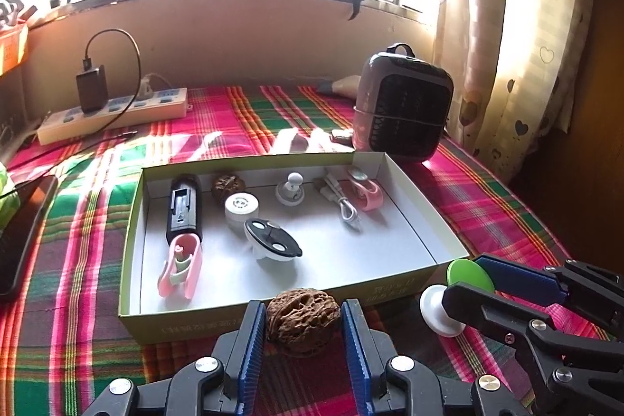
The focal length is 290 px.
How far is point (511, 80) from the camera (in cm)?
58.8
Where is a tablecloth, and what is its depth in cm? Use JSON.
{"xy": [65, 338], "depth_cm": 14.2}
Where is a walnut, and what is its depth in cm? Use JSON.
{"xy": [301, 320], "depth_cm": 10.4}
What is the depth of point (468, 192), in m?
0.338
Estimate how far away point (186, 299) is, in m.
0.181
